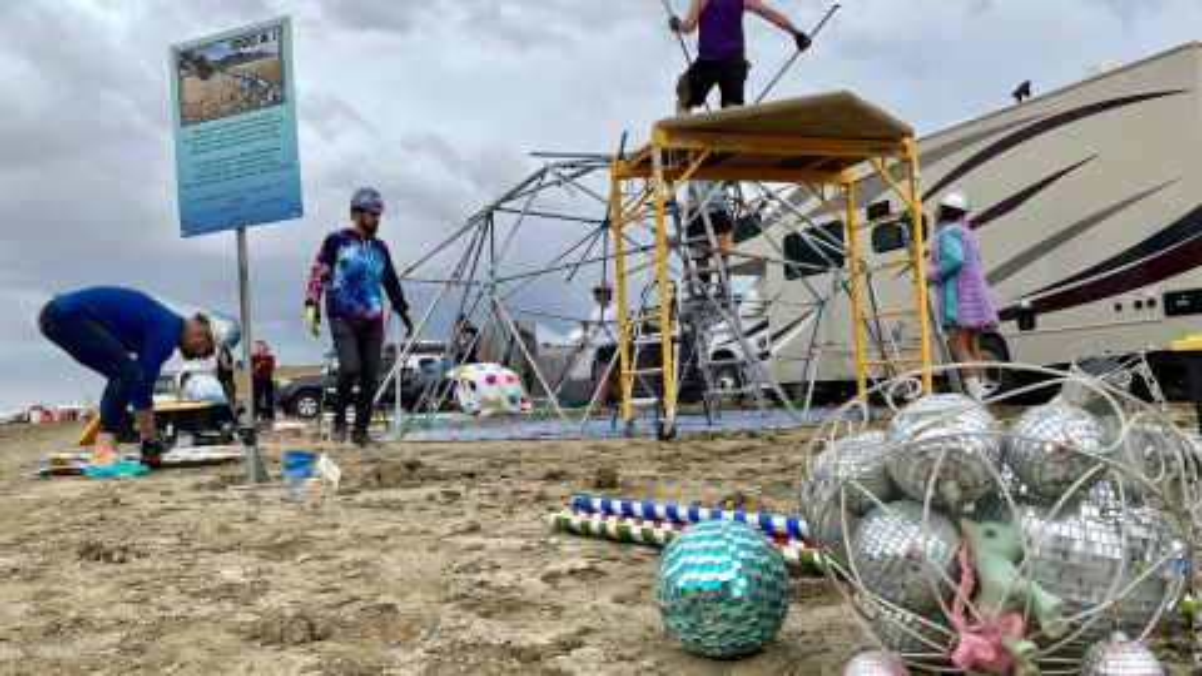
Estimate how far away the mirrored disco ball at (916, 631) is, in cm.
157.6
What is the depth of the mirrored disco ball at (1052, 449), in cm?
151.9
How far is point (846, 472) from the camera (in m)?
1.667
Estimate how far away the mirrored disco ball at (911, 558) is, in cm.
152.2
